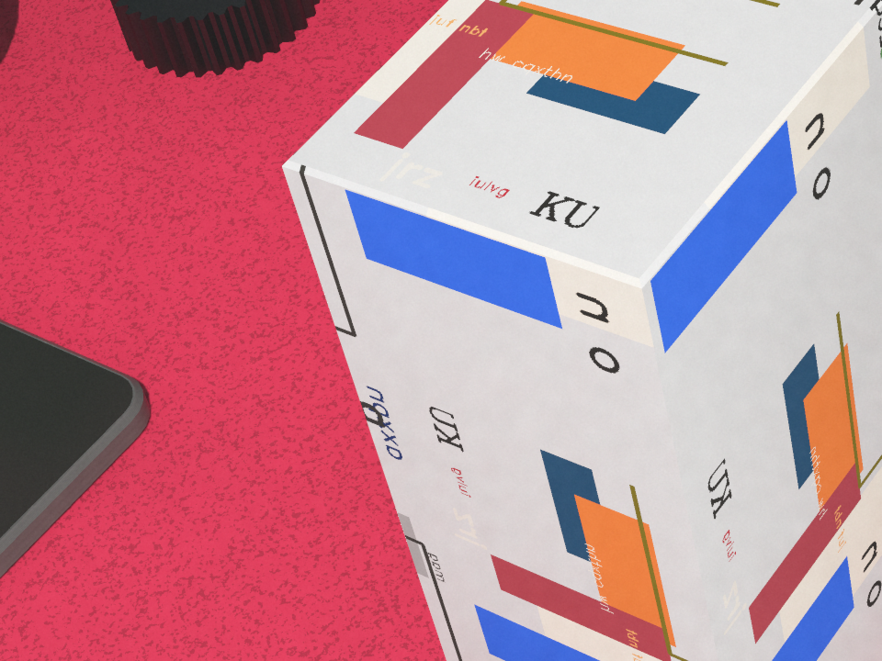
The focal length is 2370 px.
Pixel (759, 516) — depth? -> 36cm.
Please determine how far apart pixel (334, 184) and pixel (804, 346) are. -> 7cm.
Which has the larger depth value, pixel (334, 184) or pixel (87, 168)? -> Pixel (87, 168).
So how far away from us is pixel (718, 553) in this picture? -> 35cm.
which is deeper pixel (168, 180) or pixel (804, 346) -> Pixel (168, 180).
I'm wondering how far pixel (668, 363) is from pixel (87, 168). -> 31cm.
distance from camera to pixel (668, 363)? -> 32cm.
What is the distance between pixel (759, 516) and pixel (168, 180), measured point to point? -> 27cm.
